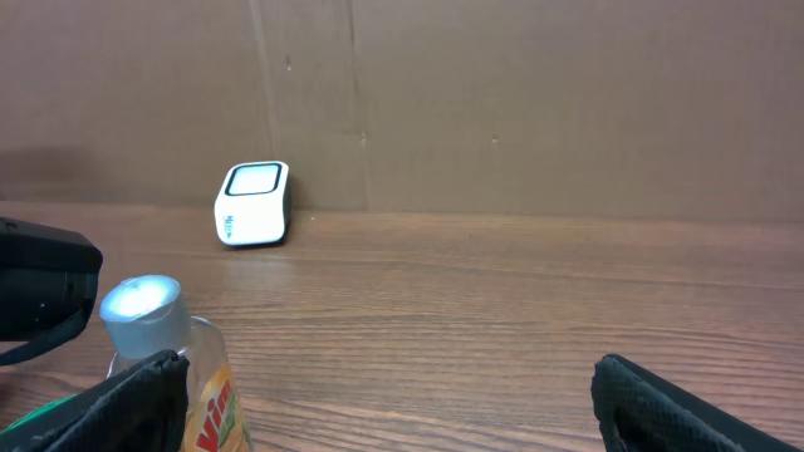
what's the side-to-side gap from the fingers to the bottle
Reply in plain English. Maybe 10.4 cm to the left.
Would the gripper still be short of the bottle after advancing 8 cm in the direction it points? Return a boolean. False
